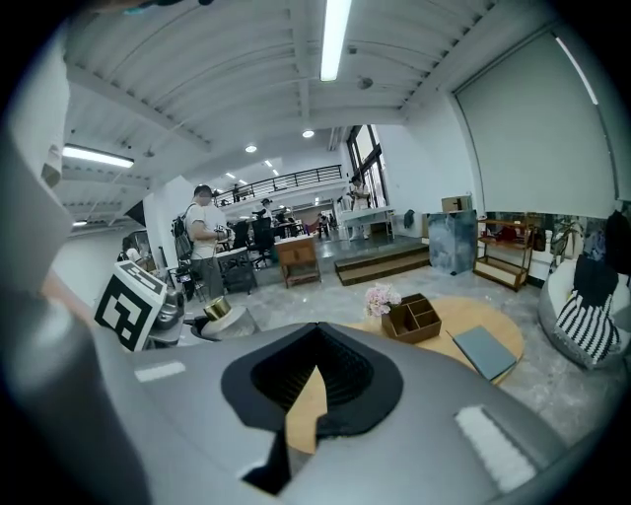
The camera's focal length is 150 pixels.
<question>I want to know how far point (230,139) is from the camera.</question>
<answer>2034 millimetres</answer>
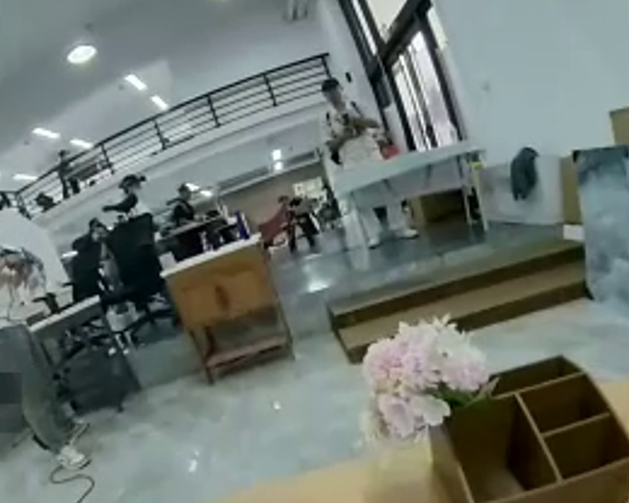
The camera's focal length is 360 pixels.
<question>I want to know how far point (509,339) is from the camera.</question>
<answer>1608 millimetres</answer>
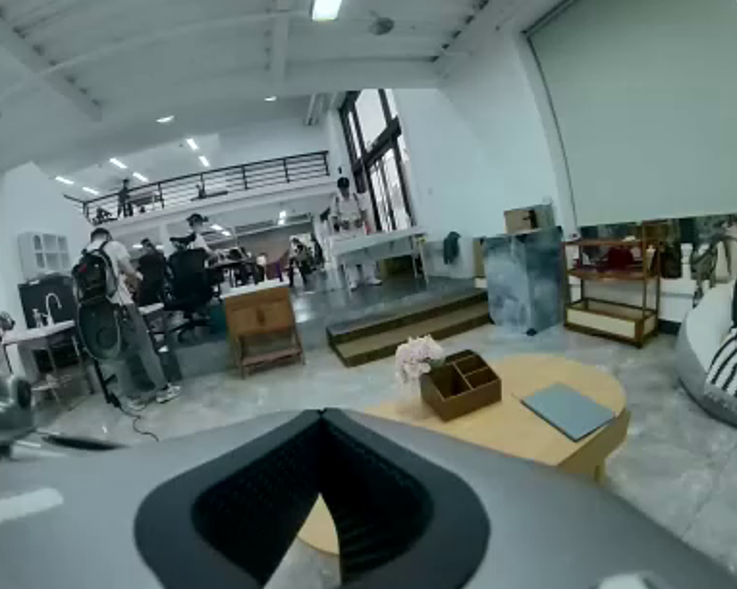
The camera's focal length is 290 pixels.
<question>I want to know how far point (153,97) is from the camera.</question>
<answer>1893 millimetres</answer>
